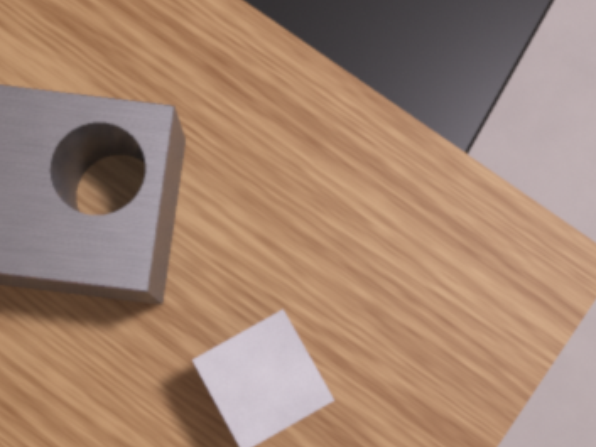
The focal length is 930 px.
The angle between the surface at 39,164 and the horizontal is 0 degrees.
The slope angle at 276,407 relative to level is 0 degrees.
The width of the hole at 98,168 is 0.040 meters.
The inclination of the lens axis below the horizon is 79 degrees.
